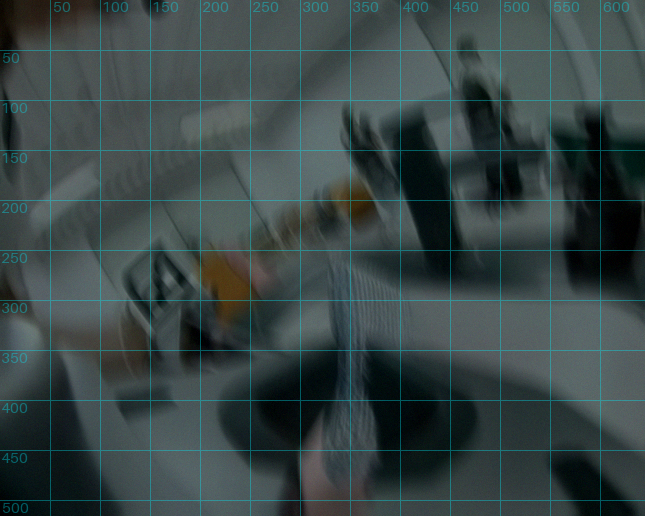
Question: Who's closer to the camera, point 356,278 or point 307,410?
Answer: Point 307,410.

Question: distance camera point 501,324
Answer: 13.3 cm.

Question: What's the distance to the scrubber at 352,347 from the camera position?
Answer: 10.2 cm.

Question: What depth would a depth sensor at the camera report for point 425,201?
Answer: 18.6 cm.

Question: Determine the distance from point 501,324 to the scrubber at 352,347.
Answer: 15.6 cm.

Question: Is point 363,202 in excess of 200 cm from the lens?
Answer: Yep.

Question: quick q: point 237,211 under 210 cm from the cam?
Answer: Nope.

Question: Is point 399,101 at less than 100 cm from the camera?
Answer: Nope.

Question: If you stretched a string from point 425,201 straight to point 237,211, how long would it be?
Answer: 461.3 cm.

